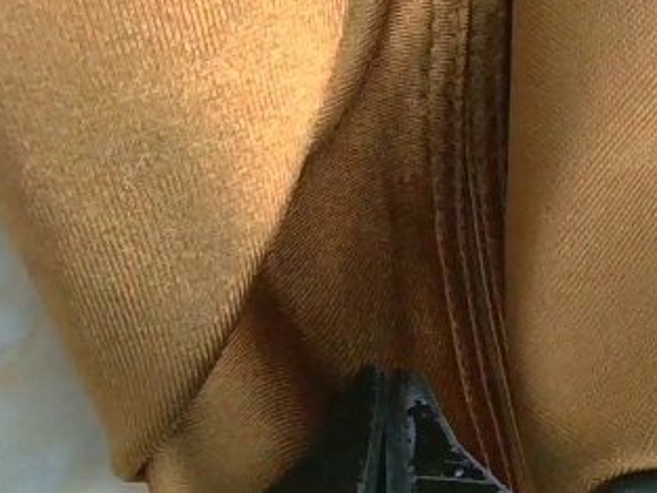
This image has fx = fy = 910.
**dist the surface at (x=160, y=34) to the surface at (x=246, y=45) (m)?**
Roughly 0.009 meters.

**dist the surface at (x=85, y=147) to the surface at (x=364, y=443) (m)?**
Roughly 0.047 meters.

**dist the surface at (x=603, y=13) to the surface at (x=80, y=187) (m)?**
Roughly 0.065 meters.

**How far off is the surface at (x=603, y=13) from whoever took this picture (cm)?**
Roughly 11.0 centimeters.

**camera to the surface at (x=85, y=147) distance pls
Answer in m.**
Roughly 0.095 meters.

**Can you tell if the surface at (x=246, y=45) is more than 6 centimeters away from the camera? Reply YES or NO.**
YES.

